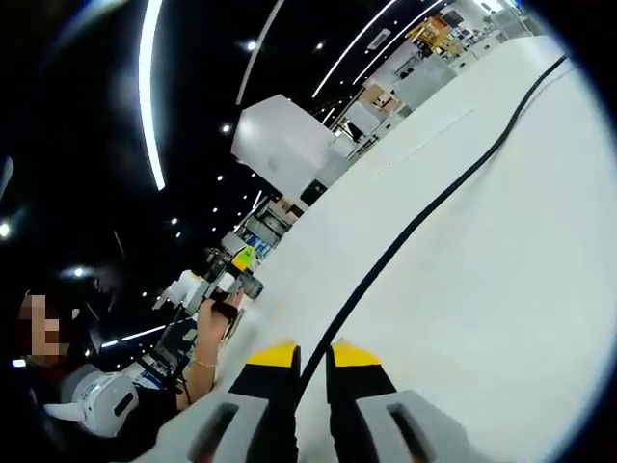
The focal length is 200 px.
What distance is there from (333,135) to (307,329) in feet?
11.778

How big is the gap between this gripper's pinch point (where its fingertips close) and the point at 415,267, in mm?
81

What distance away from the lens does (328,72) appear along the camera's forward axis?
11.586ft

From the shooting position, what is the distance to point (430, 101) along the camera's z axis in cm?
52.9

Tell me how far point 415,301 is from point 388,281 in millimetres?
44

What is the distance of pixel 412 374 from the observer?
8.3 cm

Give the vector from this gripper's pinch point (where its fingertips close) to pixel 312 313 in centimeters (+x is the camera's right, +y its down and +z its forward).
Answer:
(-1.0, 2.9, 11.6)

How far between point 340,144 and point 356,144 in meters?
0.250

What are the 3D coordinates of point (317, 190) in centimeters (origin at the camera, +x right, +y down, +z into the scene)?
(8.4, -74.4, 270.5)

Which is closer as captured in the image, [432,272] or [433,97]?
[432,272]

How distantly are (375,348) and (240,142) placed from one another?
3.678m

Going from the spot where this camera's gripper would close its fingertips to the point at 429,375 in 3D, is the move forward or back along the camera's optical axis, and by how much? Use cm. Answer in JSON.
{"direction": "back", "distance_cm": 5.3}

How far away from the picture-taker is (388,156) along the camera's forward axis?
472 millimetres

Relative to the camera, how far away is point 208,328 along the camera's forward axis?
1.113 ft

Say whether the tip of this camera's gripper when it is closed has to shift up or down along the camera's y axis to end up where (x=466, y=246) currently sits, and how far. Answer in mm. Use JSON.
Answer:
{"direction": "up", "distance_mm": 54}

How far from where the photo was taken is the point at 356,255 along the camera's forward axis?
0.255 meters

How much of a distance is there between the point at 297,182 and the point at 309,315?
10.355ft

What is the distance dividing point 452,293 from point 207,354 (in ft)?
1.354

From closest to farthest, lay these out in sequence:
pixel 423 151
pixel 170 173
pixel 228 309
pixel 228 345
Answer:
pixel 423 151
pixel 228 309
pixel 228 345
pixel 170 173

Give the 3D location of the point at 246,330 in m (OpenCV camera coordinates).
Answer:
(-0.167, 0.218, 0.471)

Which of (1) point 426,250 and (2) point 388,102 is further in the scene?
(2) point 388,102

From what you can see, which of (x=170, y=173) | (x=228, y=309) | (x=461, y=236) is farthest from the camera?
(x=170, y=173)

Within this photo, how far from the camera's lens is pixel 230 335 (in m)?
0.587

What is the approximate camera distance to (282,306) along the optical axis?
36.5 centimetres

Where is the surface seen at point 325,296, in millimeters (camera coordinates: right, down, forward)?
(17, 64, 248)

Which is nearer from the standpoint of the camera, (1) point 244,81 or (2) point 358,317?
(2) point 358,317

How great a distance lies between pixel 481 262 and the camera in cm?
8.8
